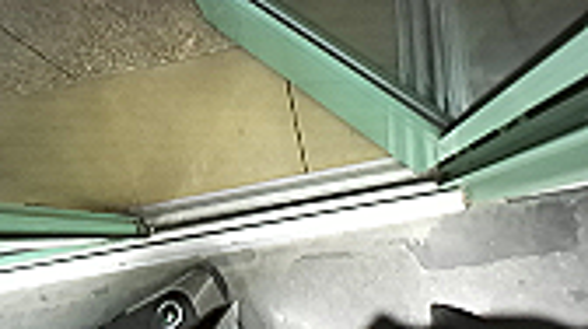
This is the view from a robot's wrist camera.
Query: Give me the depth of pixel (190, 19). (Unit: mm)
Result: 1015 mm.
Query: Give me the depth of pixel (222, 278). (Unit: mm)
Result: 1027 mm.
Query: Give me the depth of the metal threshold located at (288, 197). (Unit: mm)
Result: 1035 mm.
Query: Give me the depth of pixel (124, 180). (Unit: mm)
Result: 1076 mm.
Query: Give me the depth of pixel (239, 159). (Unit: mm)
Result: 1051 mm.
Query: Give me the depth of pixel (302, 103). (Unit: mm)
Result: 1030 mm.
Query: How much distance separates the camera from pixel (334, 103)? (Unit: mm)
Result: 896 mm.
